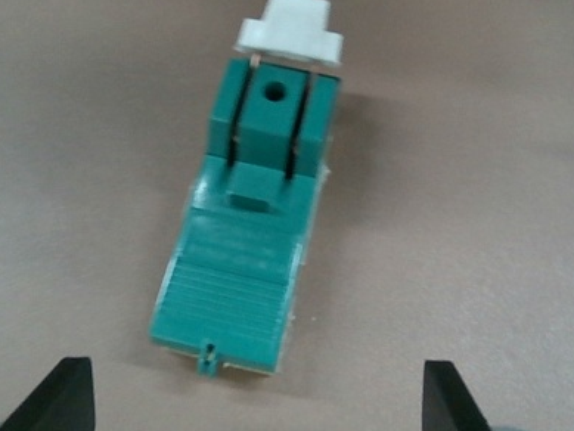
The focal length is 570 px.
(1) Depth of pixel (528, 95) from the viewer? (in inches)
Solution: about 10.3 in
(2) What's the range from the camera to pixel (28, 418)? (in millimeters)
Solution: about 124 mm
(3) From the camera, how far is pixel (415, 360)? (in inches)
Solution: about 8.5 in
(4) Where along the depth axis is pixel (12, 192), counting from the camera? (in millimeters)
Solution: about 237 mm
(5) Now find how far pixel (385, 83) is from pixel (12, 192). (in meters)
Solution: about 0.170 m
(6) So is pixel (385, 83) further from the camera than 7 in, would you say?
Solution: yep
